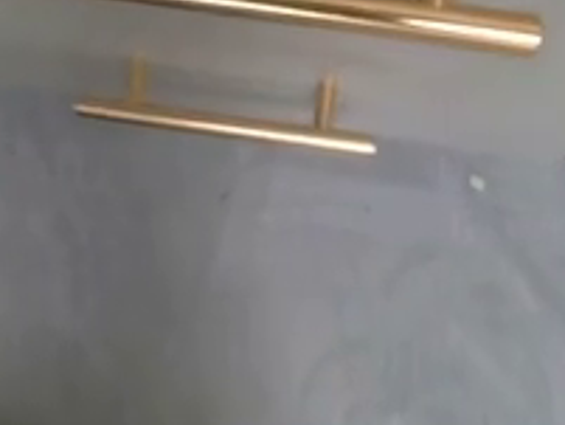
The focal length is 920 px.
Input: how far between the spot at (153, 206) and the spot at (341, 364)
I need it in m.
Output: 0.177 m
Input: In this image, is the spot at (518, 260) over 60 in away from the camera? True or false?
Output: false
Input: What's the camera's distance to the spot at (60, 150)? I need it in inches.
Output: 26.6 in
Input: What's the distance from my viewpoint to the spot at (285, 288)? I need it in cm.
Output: 68.4 cm
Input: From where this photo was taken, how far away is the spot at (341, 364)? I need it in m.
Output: 0.686 m
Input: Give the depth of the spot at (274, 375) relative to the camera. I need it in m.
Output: 0.682 m
